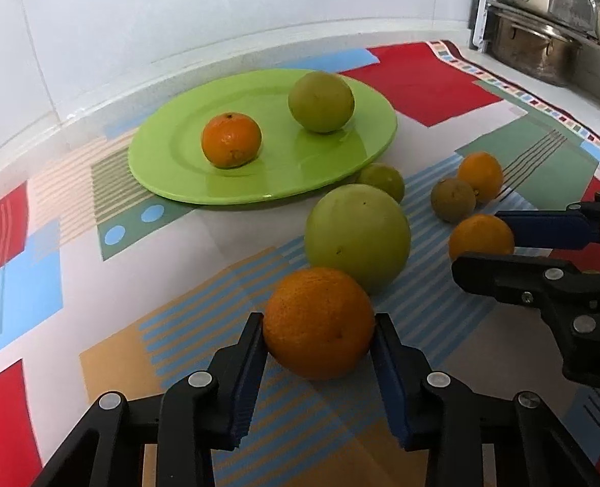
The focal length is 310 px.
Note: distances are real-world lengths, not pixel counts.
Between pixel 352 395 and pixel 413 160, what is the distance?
0.172 m

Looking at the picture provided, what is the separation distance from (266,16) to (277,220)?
0.277 metres

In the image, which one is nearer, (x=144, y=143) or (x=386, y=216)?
(x=386, y=216)

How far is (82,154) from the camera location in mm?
247

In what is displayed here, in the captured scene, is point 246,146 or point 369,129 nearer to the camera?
point 246,146

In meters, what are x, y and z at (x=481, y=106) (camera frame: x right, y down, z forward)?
(0.203, -0.156, 0.286)

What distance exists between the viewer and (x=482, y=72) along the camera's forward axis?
373 mm

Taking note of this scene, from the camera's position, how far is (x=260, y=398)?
0.384 ft

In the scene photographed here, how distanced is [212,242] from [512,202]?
0.202 meters

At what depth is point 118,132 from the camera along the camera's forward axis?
10.34 inches

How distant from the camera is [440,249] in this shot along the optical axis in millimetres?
161

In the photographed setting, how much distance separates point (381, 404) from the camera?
0.112 metres

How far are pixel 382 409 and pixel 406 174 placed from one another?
15.5cm

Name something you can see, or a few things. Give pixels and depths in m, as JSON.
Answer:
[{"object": "big green fruit", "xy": [356, 243], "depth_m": 0.123}, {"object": "green plate", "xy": [169, 161], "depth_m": 0.212}, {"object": "large orange", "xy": [319, 322], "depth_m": 0.097}, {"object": "pot rack", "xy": [541, 20], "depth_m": 0.319}]

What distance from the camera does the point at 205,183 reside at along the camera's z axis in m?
0.188

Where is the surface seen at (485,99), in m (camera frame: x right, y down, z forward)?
(0.222, -0.175, 0.300)

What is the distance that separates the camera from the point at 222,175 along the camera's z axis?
0.668 feet

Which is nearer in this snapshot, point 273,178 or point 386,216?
point 386,216
